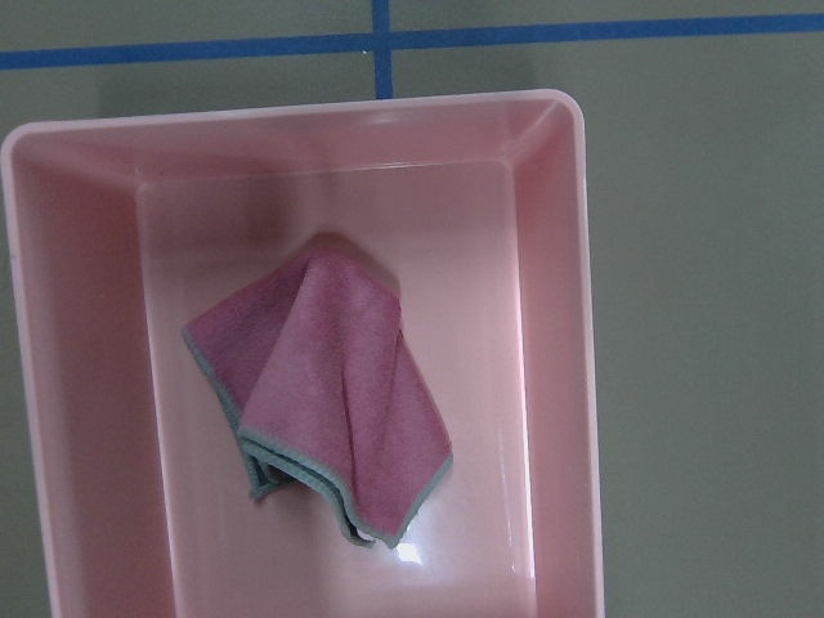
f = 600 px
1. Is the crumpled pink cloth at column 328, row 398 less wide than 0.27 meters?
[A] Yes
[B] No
A
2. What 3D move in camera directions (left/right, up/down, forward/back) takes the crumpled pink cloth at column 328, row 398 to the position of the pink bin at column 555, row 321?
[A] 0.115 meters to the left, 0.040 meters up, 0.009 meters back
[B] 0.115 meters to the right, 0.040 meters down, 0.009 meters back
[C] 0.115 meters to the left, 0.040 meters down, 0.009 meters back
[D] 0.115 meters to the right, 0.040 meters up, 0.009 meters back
D
